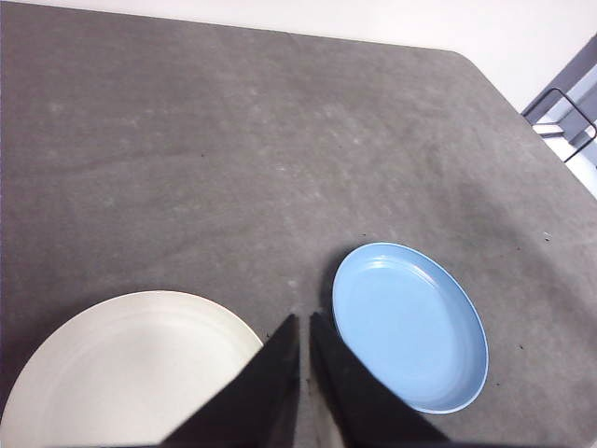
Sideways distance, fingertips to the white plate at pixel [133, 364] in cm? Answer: Should be 14.5 cm left.
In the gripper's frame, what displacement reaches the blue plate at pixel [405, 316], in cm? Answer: It's 11.4 cm right, 20.1 cm down and 31.7 cm forward.
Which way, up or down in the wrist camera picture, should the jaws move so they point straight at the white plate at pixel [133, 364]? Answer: Down, in the image.
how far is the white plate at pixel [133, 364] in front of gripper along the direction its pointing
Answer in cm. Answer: 18.7 cm along the approach axis.
